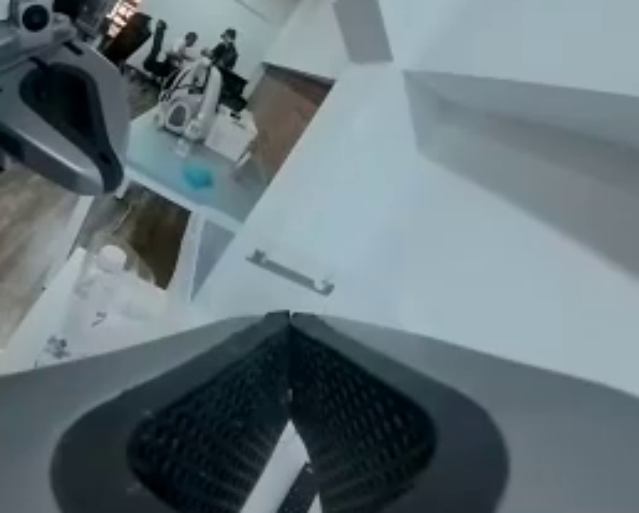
Q1. Roughly how far is point column 444, row 125 from point column 340, row 199 in the actual scene (mm)? No need to be exact. Number only.
A1. 326

Q2. What's the spatial distance between point column 216, row 21 and point column 622, row 311 (mm)? No need to be exact. Number only.
A2. 5586

Q3. what is distance of point column 444, row 125 to the camera
In mm, please. No need to be exact. Number only.
A3. 876

